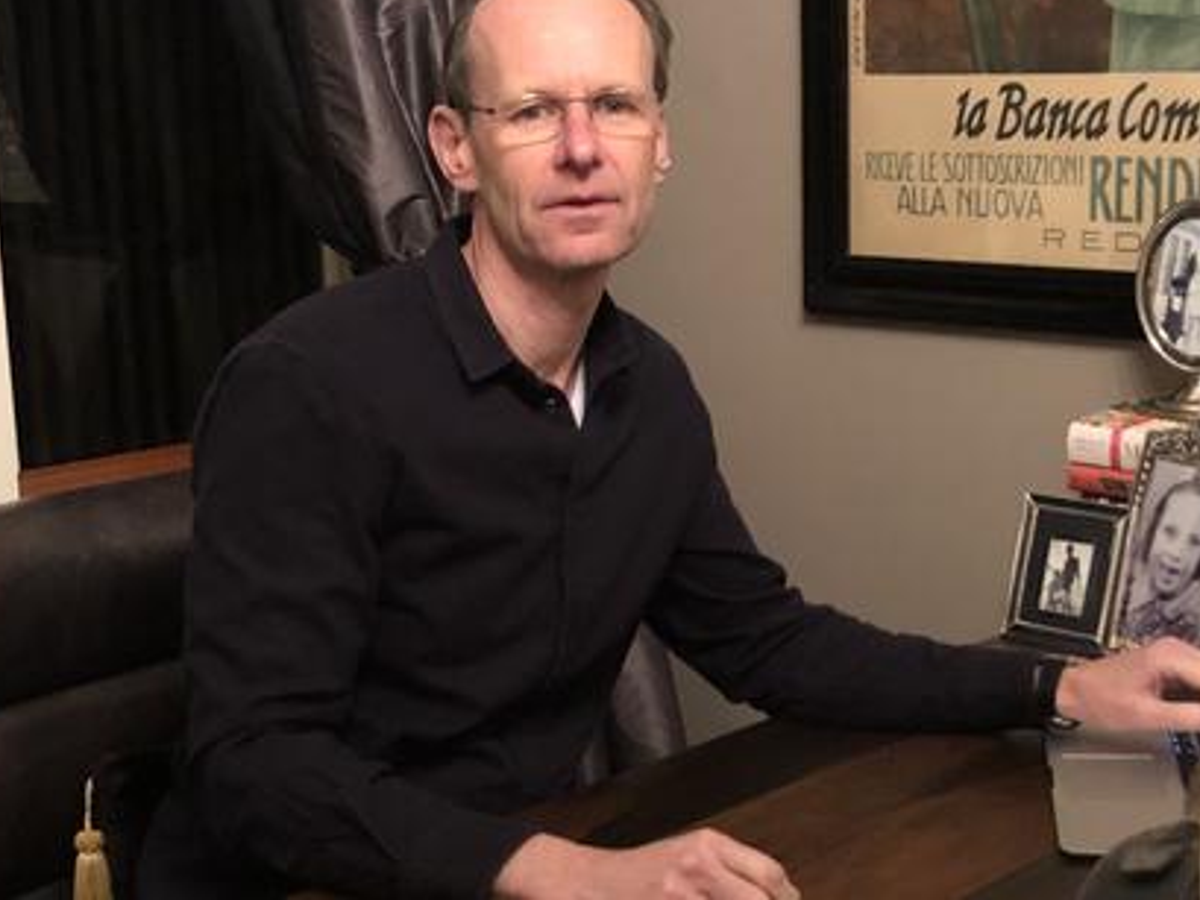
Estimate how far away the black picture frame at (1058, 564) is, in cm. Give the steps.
Opposite edges: (1079, 498), (1052, 651)
Physical size ~ 14.9 cm
Apparent size = sqrt((1079 - 1052)**2 + (651 - 498)**2) = 155 px
Focal length ~ 1750 px
Distance = focal length * physical size / apparent size = 1750 * 14.9 / 155 = 168.2 cm
